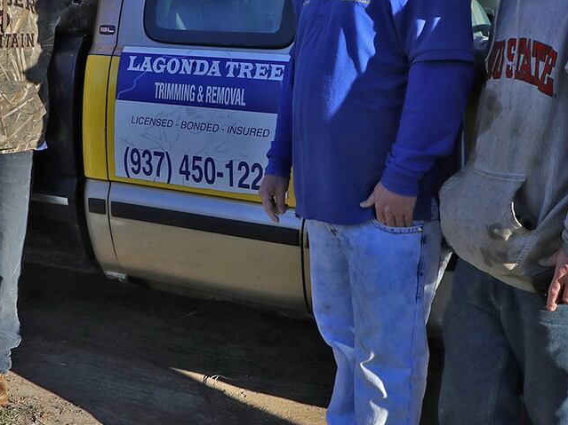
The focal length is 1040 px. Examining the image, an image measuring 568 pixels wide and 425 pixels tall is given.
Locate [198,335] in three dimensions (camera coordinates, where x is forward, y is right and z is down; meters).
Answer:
(4.83, -0.40, 0.57)

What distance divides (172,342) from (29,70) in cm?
151

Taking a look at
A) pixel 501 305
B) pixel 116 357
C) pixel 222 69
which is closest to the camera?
pixel 501 305

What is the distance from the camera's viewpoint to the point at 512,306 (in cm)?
267

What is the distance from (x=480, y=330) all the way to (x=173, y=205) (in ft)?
4.74

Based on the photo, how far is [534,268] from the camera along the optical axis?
2512 mm

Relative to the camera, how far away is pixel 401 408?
304 centimetres

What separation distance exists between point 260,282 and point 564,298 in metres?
1.56

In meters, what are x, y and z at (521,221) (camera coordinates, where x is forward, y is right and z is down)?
(2.52, 0.54, 0.02)

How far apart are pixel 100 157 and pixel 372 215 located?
1464 mm

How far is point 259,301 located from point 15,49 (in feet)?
4.33

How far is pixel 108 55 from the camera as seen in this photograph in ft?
12.9

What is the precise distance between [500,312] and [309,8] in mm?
962

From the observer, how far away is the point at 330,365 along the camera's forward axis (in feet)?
15.0

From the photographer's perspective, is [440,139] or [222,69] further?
[222,69]

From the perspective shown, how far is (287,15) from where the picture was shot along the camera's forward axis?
3644 mm

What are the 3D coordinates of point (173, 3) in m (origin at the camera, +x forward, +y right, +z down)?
(3.88, -0.41, -0.79)

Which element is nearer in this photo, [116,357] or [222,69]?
[222,69]

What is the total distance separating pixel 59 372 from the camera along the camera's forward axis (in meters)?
4.39

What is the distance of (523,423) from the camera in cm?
318

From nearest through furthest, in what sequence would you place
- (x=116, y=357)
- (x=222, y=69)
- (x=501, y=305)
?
(x=501, y=305)
(x=222, y=69)
(x=116, y=357)

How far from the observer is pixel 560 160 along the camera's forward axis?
8.05 ft

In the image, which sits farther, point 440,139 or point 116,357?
point 116,357
